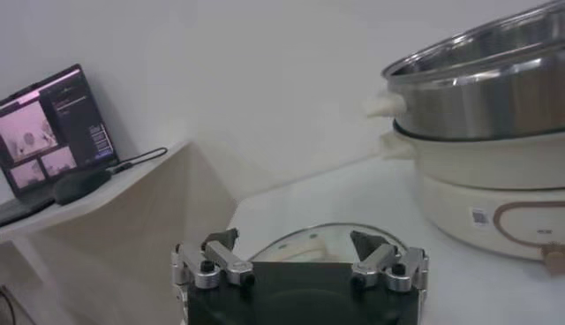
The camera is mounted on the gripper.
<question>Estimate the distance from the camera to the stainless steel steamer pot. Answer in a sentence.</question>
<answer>The stainless steel steamer pot has a depth from the camera of 24 cm.</answer>
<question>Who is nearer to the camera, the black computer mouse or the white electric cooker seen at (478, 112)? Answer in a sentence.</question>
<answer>Measured from the camera, the closer of the black computer mouse and the white electric cooker seen at (478, 112) is the white electric cooker.</answer>
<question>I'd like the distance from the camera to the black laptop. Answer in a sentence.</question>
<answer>From the look of it, the black laptop is 72 cm from the camera.</answer>
